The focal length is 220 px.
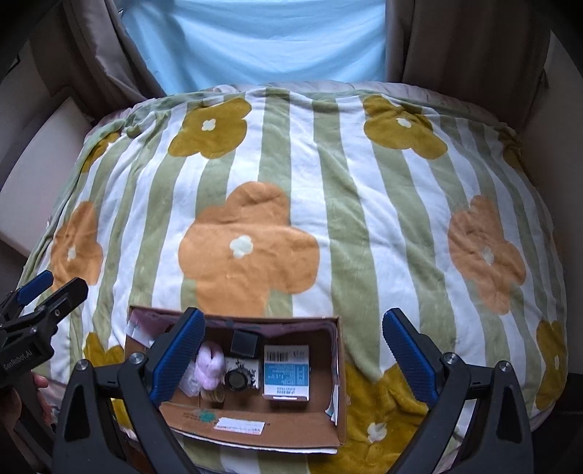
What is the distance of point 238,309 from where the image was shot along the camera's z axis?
0.358m

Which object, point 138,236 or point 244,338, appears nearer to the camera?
point 244,338

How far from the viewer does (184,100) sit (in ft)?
1.952

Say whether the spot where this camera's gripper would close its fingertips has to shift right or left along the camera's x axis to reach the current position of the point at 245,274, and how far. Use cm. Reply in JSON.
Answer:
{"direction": "left", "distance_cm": 7.5}

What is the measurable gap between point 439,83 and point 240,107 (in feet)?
2.631

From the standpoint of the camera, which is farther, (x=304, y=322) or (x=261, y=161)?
(x=261, y=161)

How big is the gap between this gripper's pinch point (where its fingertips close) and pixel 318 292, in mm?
228

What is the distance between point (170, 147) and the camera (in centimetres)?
52.0

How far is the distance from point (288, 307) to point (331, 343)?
0.088m

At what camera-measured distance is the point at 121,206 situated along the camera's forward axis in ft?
1.563

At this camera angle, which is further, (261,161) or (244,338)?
(261,161)

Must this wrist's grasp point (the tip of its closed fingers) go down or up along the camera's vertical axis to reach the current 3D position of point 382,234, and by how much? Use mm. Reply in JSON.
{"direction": "up", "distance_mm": 59}

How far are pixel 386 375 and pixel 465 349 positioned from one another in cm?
15.1

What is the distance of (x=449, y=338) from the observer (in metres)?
0.273

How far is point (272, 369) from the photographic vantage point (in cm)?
29.4

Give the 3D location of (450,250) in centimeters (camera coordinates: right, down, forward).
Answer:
(30.1, 0.6, 33.3)

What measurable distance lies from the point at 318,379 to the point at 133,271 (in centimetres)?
45.1

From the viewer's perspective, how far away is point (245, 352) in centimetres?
29.9

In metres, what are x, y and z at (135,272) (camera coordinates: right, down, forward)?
(-0.353, 0.058, 0.423)

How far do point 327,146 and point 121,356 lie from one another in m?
0.652

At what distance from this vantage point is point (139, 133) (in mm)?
564

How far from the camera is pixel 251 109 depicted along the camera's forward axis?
527 millimetres

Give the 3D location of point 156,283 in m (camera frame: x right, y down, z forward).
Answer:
(-0.280, 0.076, 0.407)

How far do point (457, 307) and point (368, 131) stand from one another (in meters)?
0.432

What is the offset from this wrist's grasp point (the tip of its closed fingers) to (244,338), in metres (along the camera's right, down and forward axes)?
(-0.067, 0.100, 0.178)
